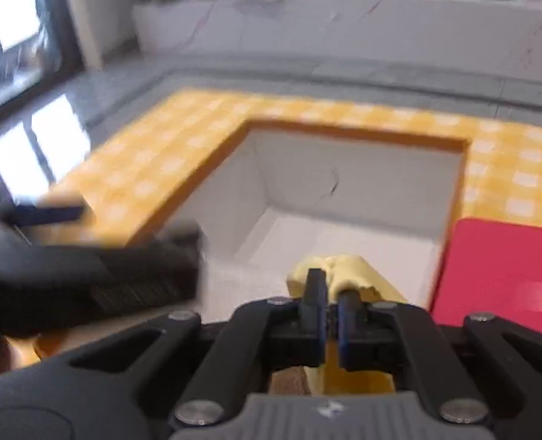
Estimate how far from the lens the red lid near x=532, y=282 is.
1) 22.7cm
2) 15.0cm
1

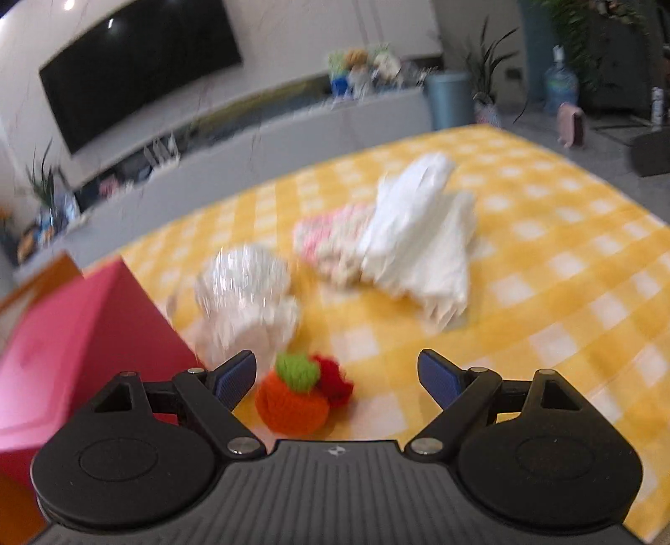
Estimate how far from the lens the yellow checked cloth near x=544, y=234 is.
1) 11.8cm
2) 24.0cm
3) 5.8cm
2

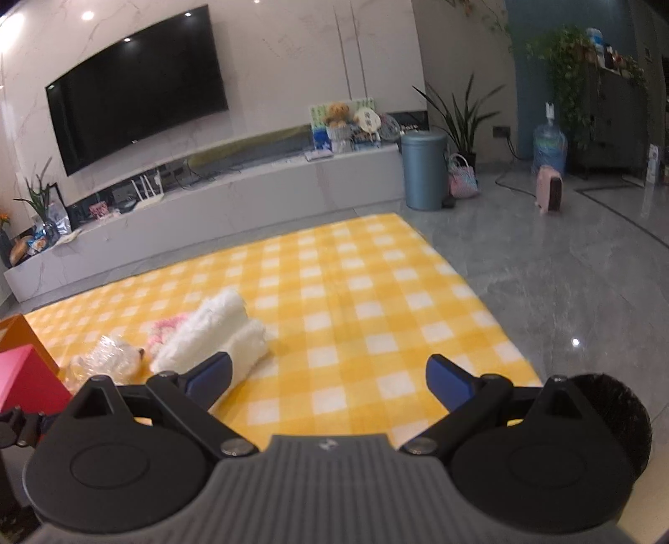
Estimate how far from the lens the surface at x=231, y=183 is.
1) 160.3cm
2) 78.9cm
1

